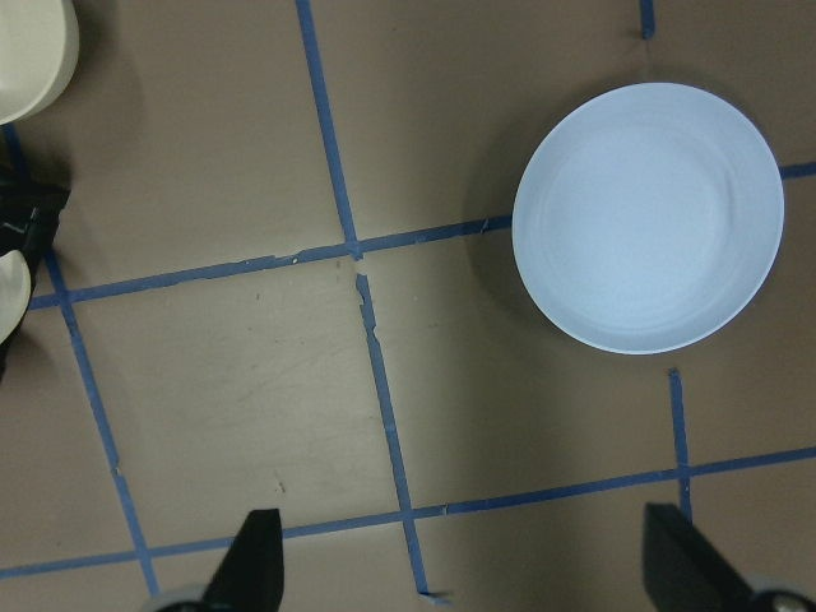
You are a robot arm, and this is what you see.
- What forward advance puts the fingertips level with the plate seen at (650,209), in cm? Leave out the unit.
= 30.4
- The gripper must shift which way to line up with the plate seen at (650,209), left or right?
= right
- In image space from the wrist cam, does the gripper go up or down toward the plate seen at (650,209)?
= up
